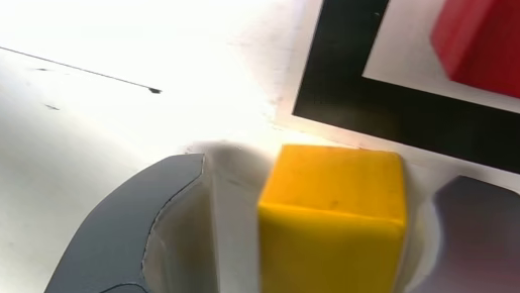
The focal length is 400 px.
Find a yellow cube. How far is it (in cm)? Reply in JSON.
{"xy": [333, 203], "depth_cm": 10.9}
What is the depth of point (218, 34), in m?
0.131
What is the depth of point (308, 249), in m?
0.113
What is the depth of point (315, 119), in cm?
13.6
